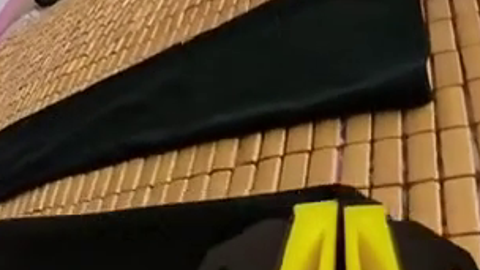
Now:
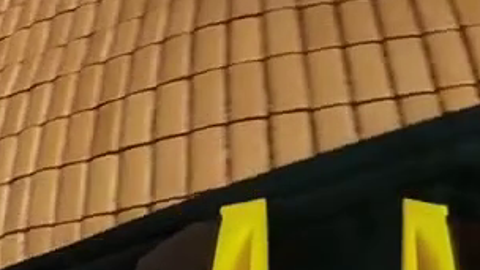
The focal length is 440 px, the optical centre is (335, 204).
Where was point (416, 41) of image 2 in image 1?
[448, 22]
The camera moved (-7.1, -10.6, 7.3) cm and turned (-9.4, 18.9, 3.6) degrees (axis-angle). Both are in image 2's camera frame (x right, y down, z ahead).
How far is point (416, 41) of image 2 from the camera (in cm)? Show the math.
In image 1: (448, 22)
Lens distortion: too large to triangulate
Depth ≈ 23.1 cm
